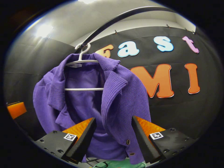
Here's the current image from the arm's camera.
### Which has the lower depth value, pixel [153, 52] or pixel [56, 95]?
pixel [56, 95]

### What's the 3D distance pixel [88, 58] to pixel [56, 95]?
18.1 centimeters

### Checking: how far is pixel [50, 92] from pixel [63, 61]?
11.8 centimeters

### How far is pixel [63, 61] from me, looking through this camera?
19.8 centimeters

### Range to pixel [50, 92]?
16.6 centimeters

### Is pixel [155, 131] nearer the camera than pixel [88, 58], or is it the reverse?
pixel [155, 131]

### Along the viewing direction, how far away is pixel [138, 90]?
20.3 centimeters

